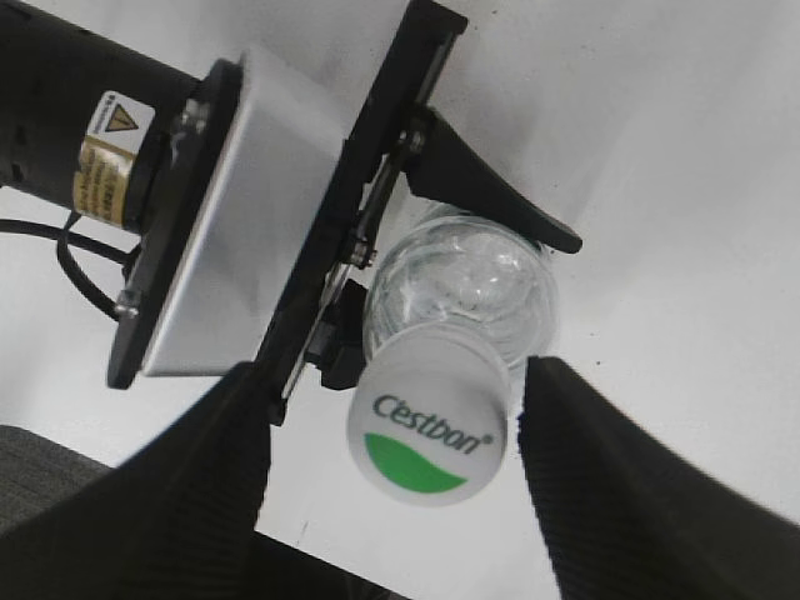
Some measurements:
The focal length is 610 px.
Compute the displacement from the fingertips to the cap seen at 428,431 in the end-effector frame.
Answer:
0.6 cm right, 0.3 cm down, 0.5 cm back
